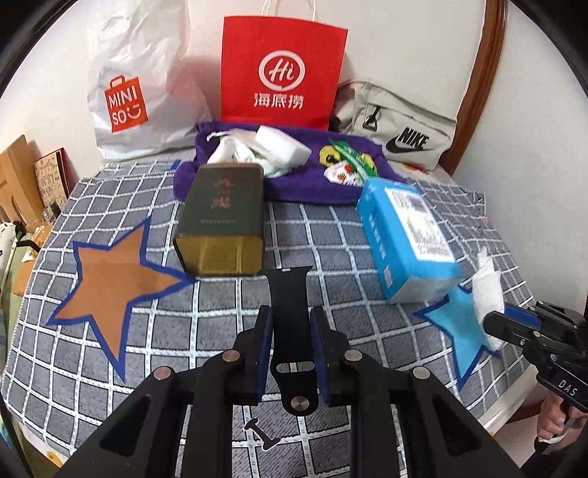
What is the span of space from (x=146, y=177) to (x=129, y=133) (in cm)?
10.0

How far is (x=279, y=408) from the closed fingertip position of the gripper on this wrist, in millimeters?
90

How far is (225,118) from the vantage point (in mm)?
384

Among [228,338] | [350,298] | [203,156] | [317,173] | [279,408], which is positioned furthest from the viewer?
[317,173]

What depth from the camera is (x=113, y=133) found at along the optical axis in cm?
27.1

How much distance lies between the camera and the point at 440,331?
20.7 centimetres

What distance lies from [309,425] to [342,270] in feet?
0.536

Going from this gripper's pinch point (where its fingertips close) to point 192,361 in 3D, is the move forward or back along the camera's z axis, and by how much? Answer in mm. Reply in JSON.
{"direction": "forward", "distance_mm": 31}

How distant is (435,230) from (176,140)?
1.436ft

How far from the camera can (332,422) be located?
14.8 centimetres

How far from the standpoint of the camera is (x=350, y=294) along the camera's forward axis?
0.227 m

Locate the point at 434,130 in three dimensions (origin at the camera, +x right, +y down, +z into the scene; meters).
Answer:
(0.358, -0.311, 0.413)

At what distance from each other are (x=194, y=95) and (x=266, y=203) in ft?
0.873

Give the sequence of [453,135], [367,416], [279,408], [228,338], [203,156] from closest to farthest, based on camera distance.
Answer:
1. [367,416]
2. [279,408]
3. [228,338]
4. [203,156]
5. [453,135]

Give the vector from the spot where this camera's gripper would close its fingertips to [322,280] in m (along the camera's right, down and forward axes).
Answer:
(0.034, -0.009, 0.103)

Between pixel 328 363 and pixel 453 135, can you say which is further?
pixel 453 135

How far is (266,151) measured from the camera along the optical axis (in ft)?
1.029

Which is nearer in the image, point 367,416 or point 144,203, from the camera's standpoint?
point 367,416

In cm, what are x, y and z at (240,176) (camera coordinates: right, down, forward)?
(-5.4, -8.4, 22.7)

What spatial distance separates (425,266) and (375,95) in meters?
0.400

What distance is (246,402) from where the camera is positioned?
0.065m

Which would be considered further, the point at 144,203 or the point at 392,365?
the point at 144,203

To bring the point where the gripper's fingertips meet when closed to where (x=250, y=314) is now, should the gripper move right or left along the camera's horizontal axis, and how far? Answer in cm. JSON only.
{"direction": "left", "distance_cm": 3.6}

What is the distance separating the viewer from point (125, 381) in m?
0.135

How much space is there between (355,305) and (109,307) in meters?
0.256

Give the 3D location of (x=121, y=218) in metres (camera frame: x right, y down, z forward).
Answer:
(-0.235, -0.052, 0.247)

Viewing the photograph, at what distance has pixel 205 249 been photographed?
186 mm
